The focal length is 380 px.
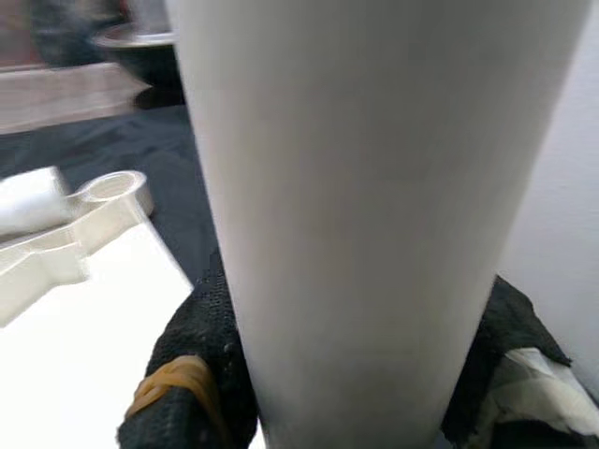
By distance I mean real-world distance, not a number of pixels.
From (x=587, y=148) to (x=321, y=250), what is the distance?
23.1 centimetres

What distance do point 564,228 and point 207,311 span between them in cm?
24.8

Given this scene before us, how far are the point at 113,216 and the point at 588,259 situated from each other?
13.33 inches

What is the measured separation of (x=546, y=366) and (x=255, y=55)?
0.196 feet

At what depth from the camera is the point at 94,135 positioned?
556 millimetres

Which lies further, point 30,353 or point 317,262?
point 30,353

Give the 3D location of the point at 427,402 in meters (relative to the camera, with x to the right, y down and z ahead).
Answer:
(0.019, 0.027, 0.056)

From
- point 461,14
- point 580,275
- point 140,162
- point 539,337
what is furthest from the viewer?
point 140,162

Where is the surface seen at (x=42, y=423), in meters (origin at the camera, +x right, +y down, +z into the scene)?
(-0.133, 0.106, 0.201)

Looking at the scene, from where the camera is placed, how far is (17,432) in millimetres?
199

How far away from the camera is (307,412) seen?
5.7 cm

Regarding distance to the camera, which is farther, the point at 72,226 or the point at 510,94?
the point at 72,226

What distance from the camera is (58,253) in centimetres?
28.0

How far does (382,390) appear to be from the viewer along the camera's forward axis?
2.09 inches

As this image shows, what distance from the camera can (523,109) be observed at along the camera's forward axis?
0.041m

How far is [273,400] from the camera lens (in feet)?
0.193

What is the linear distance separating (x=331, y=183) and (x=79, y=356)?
247 mm

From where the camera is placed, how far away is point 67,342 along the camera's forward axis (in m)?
0.241

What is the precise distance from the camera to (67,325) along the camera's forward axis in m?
0.252

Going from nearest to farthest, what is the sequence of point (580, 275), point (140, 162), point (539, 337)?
point (539, 337) → point (580, 275) → point (140, 162)

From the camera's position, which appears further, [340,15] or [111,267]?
[111,267]

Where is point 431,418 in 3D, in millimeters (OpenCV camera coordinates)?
(21, 31, 59)
